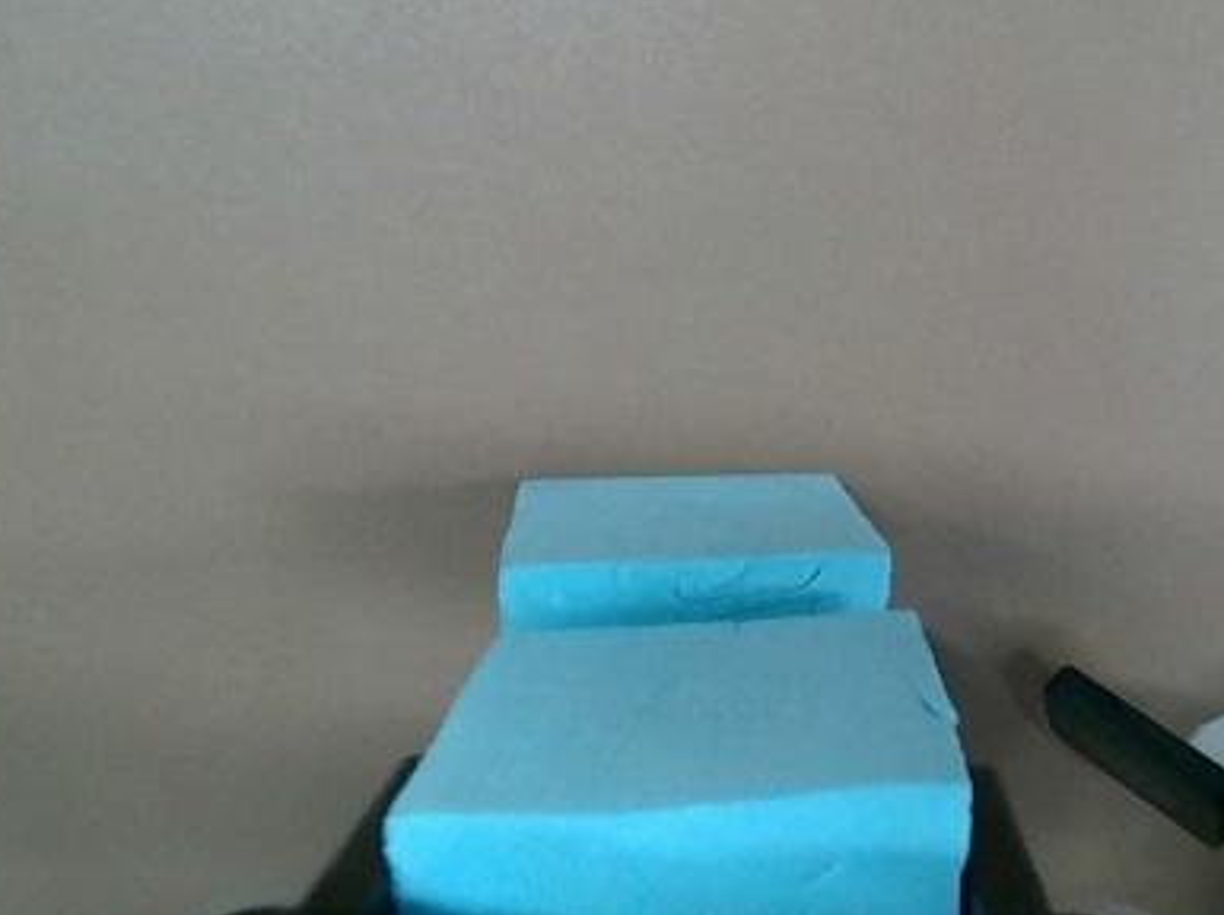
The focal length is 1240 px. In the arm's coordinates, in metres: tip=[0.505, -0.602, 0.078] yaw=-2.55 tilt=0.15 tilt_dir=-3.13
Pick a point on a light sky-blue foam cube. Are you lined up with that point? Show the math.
Light sky-blue foam cube: pixel (681, 843)
Going straight down, the gripper lands at: (702, 822)
Error right in the picture ≈ -0.004 m
Error up in the picture ≈ 0.018 m
Picture right, in the arm's axes = (cos(yaw), sin(yaw)) = (cos(-2.55), sin(-2.55)) = (-0.830, -0.558)
Picture up, in the arm's axes = (-sin(yaw), cos(yaw)) = (0.558, -0.830)
Move = error right * picture right + error up * picture up = -0.004 * (-0.830, -0.558) + 0.018 * (0.558, -0.830) = (0.013, -0.013) m
New position = tip + move = (0.505, -0.602) + (0.013, -0.013) = (0.518, -0.615) m
Length of the move = sqrt(0.013^2 + (-0.013)^2) = 0.018 m
Lined up (within 0.02 m)? 0.018 < 0.02, so yes
